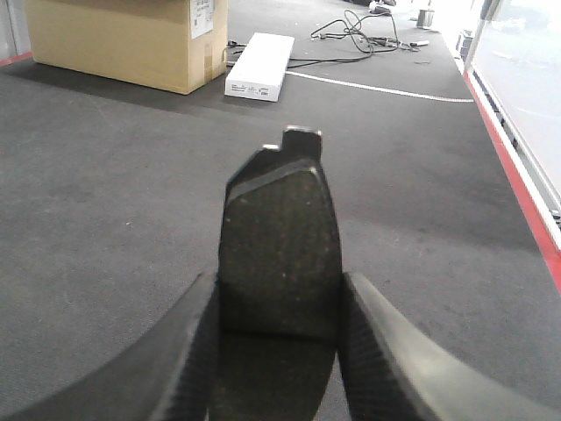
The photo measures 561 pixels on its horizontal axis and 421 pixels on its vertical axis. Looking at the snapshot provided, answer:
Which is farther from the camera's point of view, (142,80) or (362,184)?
(142,80)

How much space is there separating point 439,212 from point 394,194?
8.1 centimetres

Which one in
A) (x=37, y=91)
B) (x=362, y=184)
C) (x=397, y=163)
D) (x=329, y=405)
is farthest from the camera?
(x=37, y=91)

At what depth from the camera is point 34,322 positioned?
18.07 inches

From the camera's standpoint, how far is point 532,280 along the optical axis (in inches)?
23.55

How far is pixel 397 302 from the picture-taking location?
534 millimetres

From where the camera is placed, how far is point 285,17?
7.303 feet

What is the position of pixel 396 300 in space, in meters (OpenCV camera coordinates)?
(0.143, 0.128, 0.537)

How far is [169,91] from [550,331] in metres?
0.930

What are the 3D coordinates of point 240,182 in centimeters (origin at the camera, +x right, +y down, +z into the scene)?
(-1.1, -0.4, 12.5)

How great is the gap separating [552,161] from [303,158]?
85.3cm

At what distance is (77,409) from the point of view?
6.4 cm

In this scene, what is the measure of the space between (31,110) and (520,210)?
3.191 feet

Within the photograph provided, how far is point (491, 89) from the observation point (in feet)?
4.319

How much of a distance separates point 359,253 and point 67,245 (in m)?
0.391

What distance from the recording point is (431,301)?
54.3 centimetres

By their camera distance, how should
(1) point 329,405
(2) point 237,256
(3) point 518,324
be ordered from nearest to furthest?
(2) point 237,256
(1) point 329,405
(3) point 518,324

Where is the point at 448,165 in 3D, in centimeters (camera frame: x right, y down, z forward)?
(34.3, -6.4, 88.9)

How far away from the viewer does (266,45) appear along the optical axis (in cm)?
138.4

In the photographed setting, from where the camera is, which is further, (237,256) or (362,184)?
(362,184)

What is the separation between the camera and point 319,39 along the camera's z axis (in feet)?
6.040

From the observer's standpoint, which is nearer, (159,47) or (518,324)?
(518,324)

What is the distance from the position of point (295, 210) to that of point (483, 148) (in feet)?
3.190
